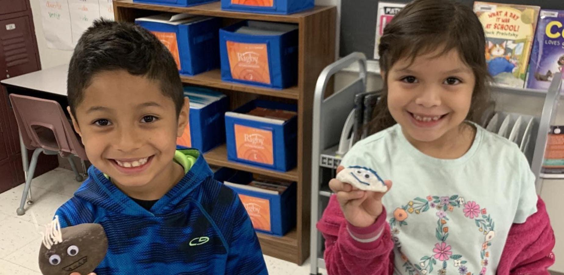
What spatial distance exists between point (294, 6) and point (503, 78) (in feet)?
3.11

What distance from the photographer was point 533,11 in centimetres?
207

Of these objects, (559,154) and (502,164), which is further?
(559,154)

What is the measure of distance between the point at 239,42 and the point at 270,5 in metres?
0.24

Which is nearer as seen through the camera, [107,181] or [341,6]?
[107,181]

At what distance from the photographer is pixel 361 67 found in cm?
238

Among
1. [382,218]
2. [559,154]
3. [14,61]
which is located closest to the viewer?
[382,218]

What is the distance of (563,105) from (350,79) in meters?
0.94

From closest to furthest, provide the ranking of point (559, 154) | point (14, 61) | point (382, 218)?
point (382, 218) < point (559, 154) < point (14, 61)

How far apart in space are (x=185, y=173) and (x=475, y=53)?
2.25 feet

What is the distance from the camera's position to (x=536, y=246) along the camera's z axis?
1.23 metres

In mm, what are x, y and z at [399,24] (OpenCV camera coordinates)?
(260, -249, 1142)

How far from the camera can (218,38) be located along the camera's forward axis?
265cm

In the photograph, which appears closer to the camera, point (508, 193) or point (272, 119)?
point (508, 193)

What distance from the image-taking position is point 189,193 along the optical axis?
3.66 feet

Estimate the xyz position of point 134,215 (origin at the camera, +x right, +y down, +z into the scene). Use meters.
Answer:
(-0.30, 0.16, 1.06)

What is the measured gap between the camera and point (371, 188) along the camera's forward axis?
980 millimetres

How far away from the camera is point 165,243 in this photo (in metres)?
1.08

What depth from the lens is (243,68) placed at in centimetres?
241

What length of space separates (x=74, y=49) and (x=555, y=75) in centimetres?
173

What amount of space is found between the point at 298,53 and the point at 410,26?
3.87 ft

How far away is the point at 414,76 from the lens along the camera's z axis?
1.12 meters

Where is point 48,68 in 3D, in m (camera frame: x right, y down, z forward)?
(-1.49, -0.44, 3.30)
